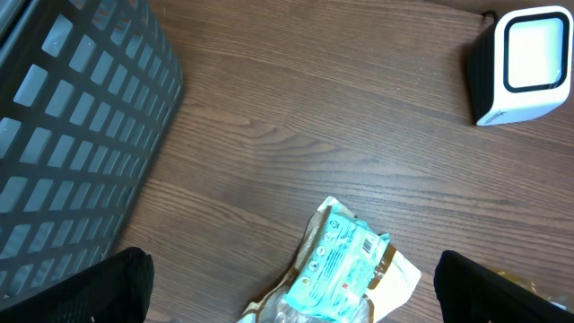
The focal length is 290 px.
Is the camera more than 100 millimeters away from point (111, 268)? Reply YES or NO.
NO.
is point (149, 54) more distant from the lens than point (311, 204)
Reply YES or NO.
NO.
Find which of point (220, 15) and point (168, 307) lies farther from the camera.
Point (220, 15).
For this image, determine the depth of point (409, 34).
Roughly 425 millimeters.
